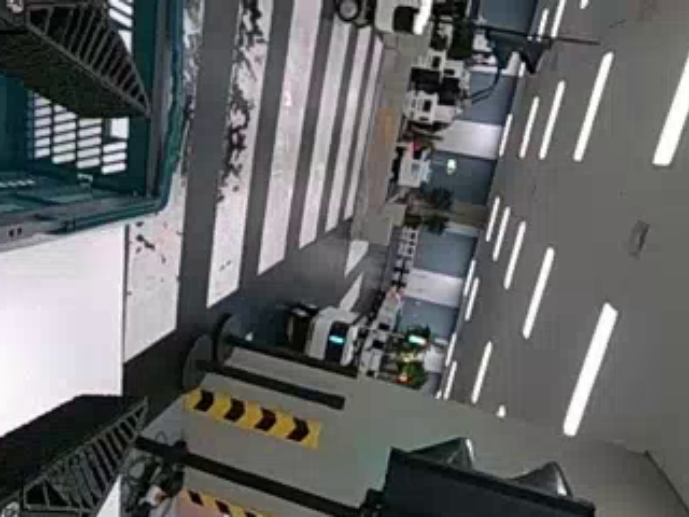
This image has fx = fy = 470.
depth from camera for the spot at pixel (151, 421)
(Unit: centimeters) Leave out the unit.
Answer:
231.1
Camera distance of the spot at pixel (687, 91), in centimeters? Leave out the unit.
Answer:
343.2
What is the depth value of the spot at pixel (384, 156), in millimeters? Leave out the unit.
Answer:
7376
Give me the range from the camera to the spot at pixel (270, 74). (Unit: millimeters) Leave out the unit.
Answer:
2780
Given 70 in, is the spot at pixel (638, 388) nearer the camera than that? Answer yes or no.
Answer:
no
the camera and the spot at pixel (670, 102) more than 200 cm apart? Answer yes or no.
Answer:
yes
